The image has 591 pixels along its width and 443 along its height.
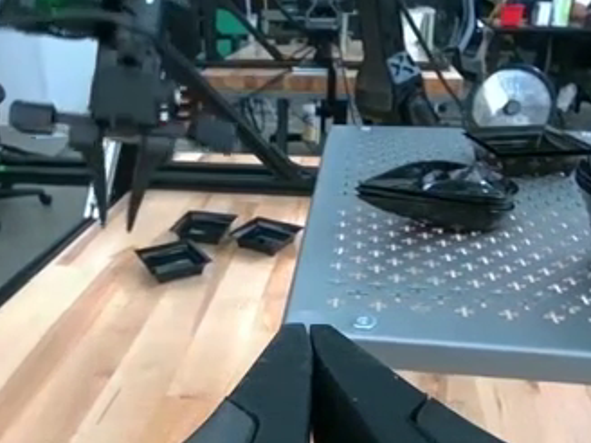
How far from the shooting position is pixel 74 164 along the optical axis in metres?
0.817

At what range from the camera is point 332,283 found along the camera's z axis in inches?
9.18

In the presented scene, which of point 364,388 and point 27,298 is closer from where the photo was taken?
point 364,388

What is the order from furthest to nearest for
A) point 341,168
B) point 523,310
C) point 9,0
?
point 9,0, point 341,168, point 523,310

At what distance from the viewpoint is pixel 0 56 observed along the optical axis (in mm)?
3295

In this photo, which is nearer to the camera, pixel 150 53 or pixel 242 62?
pixel 150 53

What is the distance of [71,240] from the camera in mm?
644

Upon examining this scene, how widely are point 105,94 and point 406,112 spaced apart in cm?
39.0

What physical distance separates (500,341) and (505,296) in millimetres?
31

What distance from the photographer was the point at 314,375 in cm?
8.8

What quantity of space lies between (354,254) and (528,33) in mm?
3884

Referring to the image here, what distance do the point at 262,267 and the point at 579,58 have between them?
378.1 cm

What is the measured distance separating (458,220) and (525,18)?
3887mm

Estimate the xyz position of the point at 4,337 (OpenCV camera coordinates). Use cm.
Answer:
(-23.8, 9.5, 46.1)

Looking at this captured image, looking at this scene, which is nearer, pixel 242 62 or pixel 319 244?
pixel 319 244

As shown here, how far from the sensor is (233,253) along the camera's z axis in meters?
0.615

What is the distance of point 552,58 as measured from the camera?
12.320 feet

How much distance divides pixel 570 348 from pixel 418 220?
99 millimetres

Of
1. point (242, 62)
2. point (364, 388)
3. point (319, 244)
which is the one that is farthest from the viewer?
point (242, 62)

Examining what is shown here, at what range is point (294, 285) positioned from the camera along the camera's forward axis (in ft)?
0.763

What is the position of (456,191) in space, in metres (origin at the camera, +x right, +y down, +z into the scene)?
(0.073, -0.013, 0.271)

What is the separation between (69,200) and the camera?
2904mm

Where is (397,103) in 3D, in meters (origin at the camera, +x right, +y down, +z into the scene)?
(0.119, -0.139, 0.710)
